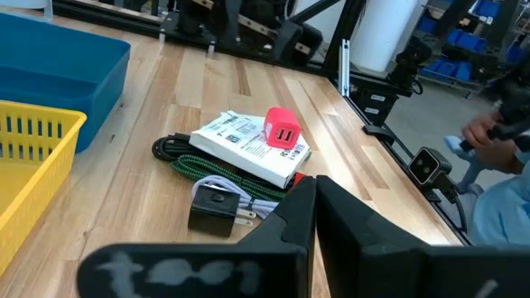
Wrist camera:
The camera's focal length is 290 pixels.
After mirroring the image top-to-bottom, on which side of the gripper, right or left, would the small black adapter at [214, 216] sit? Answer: left
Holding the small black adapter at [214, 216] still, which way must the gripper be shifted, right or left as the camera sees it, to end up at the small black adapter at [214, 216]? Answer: left
